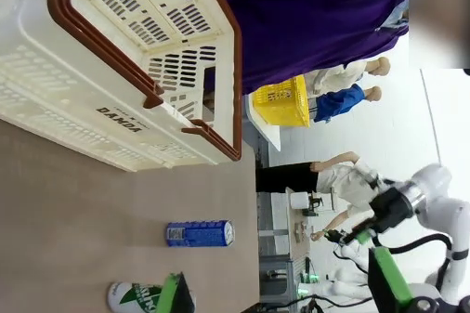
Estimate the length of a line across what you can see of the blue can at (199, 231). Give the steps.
Actual span ≈ 4.3 cm
Edges: (199, 221), (199, 246)
Apparent span = 246 - 221 = 25 px
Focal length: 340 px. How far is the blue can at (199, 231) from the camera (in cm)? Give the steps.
Depth = focal length · actual span / apparent span = 340 · 4.3 / 25 = 58.5 cm
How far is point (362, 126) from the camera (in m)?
3.358
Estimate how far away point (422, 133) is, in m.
3.149
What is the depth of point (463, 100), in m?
3.022
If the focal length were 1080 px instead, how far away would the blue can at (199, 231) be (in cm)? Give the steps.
Depth = focal length · actual span / apparent span = 1080 · 4.3 / 25 = 185.8 cm
